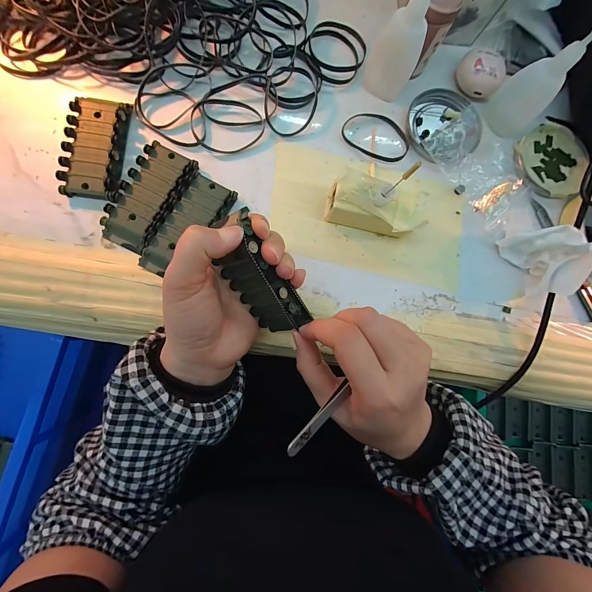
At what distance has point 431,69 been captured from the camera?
0.990ft

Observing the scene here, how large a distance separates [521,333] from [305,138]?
0.946 ft

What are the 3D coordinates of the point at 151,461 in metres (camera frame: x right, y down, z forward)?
(-0.114, 0.131, 0.217)

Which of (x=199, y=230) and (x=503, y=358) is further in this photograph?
(x=503, y=358)

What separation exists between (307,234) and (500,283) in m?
0.20

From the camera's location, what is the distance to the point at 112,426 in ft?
0.65

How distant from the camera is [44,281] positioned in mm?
226

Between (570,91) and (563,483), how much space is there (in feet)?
2.04

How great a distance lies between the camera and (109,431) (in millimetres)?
197

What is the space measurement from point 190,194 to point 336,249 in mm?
141

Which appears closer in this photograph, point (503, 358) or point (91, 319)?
point (91, 319)

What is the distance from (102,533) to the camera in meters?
0.21

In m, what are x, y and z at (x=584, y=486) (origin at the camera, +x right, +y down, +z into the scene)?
(0.527, 0.349, 0.500)

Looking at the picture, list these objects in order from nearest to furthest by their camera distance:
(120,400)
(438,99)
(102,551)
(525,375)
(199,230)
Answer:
1. (199,230)
2. (120,400)
3. (102,551)
4. (525,375)
5. (438,99)

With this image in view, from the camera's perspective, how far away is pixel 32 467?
316mm

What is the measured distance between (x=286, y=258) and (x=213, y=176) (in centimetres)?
13.4

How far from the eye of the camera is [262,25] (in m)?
0.28

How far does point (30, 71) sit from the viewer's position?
25.5 cm

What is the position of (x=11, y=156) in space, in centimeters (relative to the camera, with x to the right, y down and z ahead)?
(-25.2, -12.4, 24.3)

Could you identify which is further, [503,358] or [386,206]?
[503,358]

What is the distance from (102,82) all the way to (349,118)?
24.0cm

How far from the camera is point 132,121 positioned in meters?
0.26

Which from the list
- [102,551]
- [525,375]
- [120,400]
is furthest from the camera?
[525,375]
